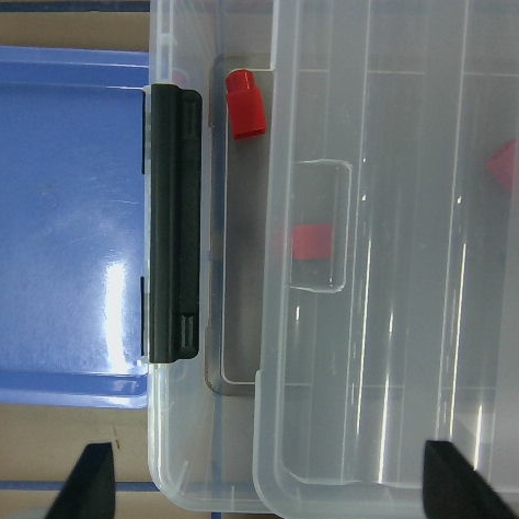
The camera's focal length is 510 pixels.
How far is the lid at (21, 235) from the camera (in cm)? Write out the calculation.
True size ≈ 33.1 cm
Opposite edges: (21, 402), (22, 48)
Size in the image = √((22 - 21)² + (402 - 48)²) = 354 px
Depth = focal length × true size / size in the image = 510 × 33.1 / 354 = 47.7 cm
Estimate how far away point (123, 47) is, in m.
0.486
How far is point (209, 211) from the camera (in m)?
0.491
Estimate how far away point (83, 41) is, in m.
0.487
